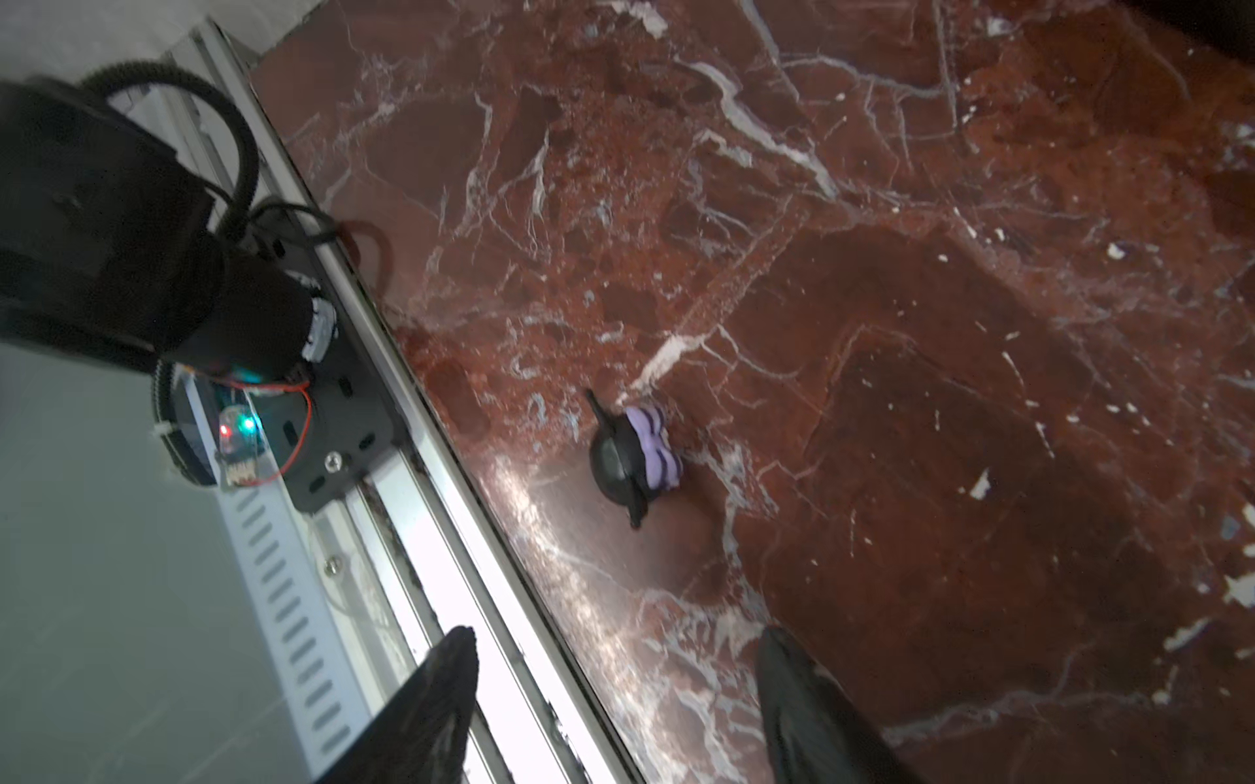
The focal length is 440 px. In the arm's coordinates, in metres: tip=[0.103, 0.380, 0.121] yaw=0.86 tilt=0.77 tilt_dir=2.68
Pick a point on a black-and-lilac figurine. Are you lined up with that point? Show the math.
Black-and-lilac figurine: at (638, 469)
Spot straight below the gripper: (666, 584)
Gap right in the picture ≈ -0.003 m
Gap up in the picture ≈ 0.042 m
Picture right, in the arm's axes = (cos(yaw), sin(yaw)) = (cos(0.86), sin(0.86)) = (0.652, 0.758)
Picture up, in the arm's axes = (-sin(yaw), cos(yaw)) = (-0.758, 0.652)
Move = gap right · picture right + gap up · picture up = -0.003 · (0.652, 0.758) + 0.042 · (-0.758, 0.652) = (-0.034, 0.025) m
Target = tip + move = (0.103, 0.380) + (-0.034, 0.025) = (0.069, 0.405) m
Distance to move = √((-0.034)² + 0.025²) = 0.042 m
Lined up (within 0.02 m)? 0.042 ≥ 0.02, so no
